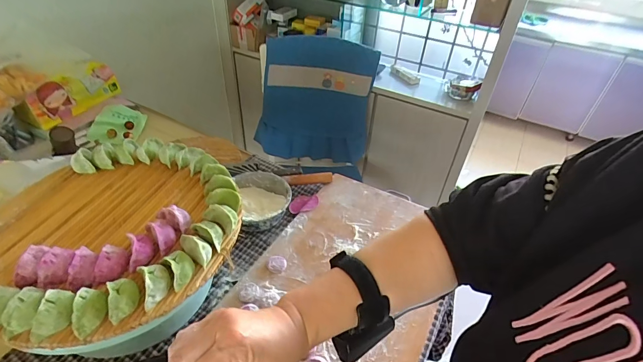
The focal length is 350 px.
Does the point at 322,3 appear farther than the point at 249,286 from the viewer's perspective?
Yes

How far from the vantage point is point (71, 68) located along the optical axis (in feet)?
3.379

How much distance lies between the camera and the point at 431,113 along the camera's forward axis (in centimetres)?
124.6

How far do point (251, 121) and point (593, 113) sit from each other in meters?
1.920

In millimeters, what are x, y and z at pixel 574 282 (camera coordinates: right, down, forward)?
(171, 69, 236)

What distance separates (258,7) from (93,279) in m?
1.341

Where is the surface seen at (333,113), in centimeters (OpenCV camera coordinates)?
(4.8, -25.9, 133.7)

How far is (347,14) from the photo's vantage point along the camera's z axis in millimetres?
1342

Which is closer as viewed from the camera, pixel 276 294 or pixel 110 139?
pixel 276 294

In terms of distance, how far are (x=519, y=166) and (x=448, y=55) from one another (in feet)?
3.849

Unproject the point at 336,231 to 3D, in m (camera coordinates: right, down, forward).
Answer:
(0.034, 0.112, 0.775)

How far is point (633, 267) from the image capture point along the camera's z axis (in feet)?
0.681

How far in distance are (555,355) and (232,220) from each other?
0.451m

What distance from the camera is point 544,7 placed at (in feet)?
6.865

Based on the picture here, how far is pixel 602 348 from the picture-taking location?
201 millimetres

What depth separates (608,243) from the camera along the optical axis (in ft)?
0.740

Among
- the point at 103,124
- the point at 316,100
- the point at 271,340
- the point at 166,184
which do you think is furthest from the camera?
the point at 316,100

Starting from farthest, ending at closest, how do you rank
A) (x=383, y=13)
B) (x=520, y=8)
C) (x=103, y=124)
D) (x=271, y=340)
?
(x=383, y=13)
(x=103, y=124)
(x=520, y=8)
(x=271, y=340)

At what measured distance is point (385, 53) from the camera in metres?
1.385

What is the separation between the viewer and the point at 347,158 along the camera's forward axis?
1.474 m

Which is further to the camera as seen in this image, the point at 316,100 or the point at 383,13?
the point at 316,100

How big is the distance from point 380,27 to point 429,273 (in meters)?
1.171

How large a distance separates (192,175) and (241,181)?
0.189 meters
